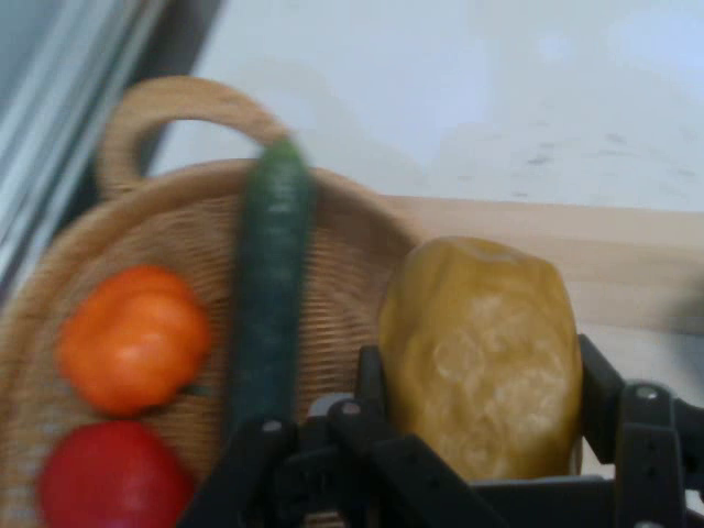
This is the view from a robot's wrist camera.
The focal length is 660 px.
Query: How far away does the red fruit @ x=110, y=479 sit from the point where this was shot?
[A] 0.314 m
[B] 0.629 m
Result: A
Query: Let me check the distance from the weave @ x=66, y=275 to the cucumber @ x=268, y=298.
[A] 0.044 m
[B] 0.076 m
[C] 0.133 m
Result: C
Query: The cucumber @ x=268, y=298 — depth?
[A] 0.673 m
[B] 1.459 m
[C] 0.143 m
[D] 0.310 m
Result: D
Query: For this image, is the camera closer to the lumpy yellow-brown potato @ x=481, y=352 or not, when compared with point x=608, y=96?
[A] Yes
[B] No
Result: A
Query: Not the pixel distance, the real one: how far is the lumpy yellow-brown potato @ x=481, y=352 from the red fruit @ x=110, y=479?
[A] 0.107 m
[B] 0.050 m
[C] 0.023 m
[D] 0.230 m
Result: D
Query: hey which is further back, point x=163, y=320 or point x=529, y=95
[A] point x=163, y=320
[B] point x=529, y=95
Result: B
